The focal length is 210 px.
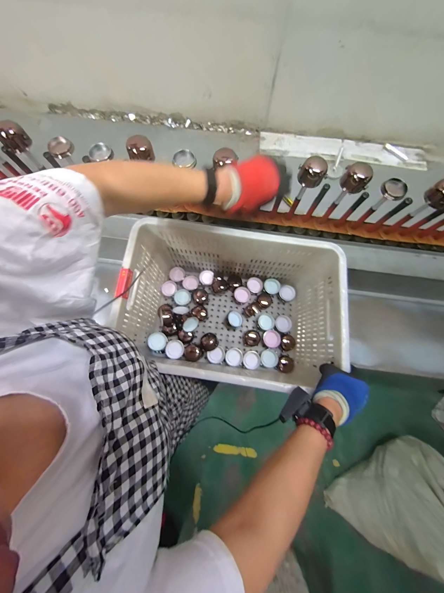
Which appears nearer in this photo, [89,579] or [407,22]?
[89,579]

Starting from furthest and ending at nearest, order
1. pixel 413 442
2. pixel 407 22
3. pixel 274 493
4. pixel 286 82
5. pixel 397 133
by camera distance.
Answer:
pixel 413 442 → pixel 397 133 → pixel 286 82 → pixel 407 22 → pixel 274 493

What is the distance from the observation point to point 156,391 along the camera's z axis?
29.9 cm

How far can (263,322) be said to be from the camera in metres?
0.730

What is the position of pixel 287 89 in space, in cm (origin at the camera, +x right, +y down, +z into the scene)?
(20.2, -64.2, 65.3)

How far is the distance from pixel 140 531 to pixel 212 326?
566mm

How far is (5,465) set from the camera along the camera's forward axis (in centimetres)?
15.3

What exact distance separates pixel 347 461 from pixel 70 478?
1.628 m

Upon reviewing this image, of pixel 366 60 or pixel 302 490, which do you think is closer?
pixel 302 490

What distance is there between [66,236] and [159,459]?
0.280 m

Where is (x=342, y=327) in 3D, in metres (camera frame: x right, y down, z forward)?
(0.271, 0.069, 0.475)

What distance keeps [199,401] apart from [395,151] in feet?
3.543

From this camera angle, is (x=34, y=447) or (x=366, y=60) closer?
(x=34, y=447)

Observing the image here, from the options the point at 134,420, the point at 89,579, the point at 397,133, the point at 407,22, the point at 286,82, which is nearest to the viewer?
the point at 89,579

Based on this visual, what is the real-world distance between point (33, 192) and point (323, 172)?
0.527m

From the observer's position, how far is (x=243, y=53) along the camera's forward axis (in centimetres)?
58.8

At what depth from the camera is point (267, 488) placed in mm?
283

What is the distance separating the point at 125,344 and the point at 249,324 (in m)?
0.528

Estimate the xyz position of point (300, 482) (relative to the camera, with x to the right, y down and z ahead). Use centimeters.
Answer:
(10.8, 25.5, 28.9)

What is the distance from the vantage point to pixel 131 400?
24.5 cm

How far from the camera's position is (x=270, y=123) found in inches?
29.49

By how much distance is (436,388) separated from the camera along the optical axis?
1.356 meters

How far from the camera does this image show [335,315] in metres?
0.504
